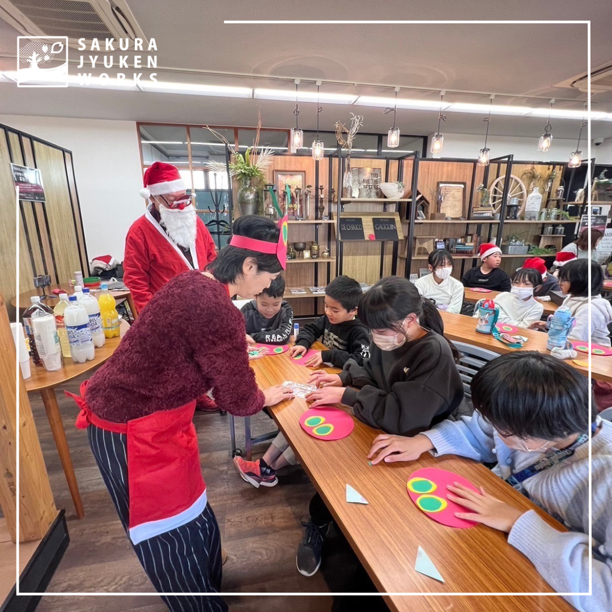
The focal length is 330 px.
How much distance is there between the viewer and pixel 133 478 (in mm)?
878

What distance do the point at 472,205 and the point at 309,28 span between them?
355 cm

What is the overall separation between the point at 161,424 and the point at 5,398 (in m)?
0.79

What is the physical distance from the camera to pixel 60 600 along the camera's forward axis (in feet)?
4.28

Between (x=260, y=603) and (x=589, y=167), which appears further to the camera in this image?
(x=589, y=167)

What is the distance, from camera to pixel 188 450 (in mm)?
946

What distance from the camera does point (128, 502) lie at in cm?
97

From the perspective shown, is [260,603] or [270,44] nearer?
[260,603]

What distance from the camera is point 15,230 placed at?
3174 millimetres

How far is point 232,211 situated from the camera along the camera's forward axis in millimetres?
4047

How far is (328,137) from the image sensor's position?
237 inches

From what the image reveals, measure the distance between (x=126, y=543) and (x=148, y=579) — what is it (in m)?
0.24

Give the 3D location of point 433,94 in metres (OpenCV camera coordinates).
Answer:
(1.49, -2.47, 3.88)

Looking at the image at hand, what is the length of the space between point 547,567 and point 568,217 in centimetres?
616

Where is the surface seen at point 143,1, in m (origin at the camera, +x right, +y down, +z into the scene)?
(-1.05, -1.97, 2.16)

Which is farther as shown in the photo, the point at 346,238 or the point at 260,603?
the point at 346,238

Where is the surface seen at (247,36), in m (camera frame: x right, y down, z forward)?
(-0.45, -2.08, 2.57)

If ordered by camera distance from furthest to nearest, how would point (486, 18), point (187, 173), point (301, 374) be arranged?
point (187, 173) → point (486, 18) → point (301, 374)

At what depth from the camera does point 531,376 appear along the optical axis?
74cm

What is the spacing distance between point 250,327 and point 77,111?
4385 mm

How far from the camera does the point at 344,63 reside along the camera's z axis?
3043 mm

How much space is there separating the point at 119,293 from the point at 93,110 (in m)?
2.84

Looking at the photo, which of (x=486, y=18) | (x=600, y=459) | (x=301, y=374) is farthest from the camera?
(x=486, y=18)
